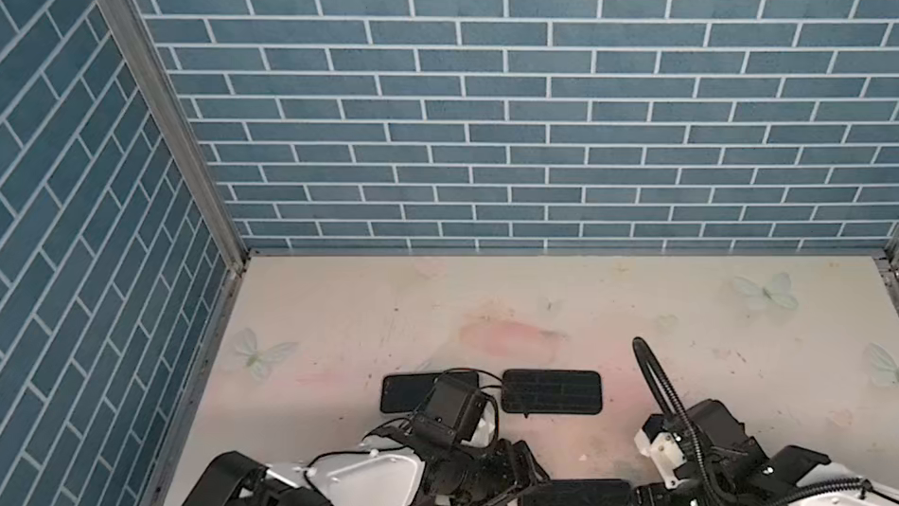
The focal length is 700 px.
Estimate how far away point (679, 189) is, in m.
1.168
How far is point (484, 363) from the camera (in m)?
1.091
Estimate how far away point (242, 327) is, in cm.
113.8
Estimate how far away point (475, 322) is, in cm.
114.1
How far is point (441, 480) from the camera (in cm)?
71.9
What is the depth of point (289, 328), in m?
1.128
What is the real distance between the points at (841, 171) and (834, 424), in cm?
41.8
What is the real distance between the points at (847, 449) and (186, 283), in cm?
105.1
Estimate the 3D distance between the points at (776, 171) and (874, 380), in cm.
36.6
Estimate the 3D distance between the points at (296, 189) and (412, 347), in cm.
34.0
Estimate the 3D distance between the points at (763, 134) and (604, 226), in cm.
30.6
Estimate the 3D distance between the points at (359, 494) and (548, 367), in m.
0.534
